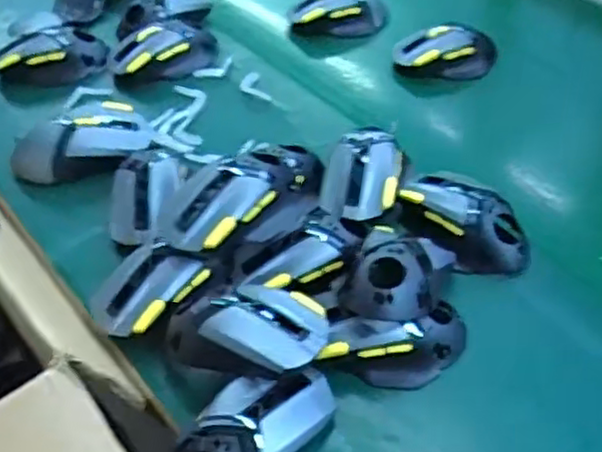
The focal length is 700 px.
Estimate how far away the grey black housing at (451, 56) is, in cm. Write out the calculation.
Opposite edges: (392, 53), (497, 54)
Actual size ~ 11.3 cm
Size in pixels = sqrt((497 - 392)**2 + (54 - 53)**2) = 105 px
Depth = focal length * actual size / size in pixels = 700 * 11.3 / 105 = 75.3 cm
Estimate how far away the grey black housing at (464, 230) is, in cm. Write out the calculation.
Opposite edges: (414, 179), (521, 273)
Actual size ~ 11.4 cm
Size in pixels = sqrt((521 - 414)**2 + (273 - 179)**2) = 142 px
Depth = focal length * actual size / size in pixels = 700 * 11.4 / 142 = 56.2 cm
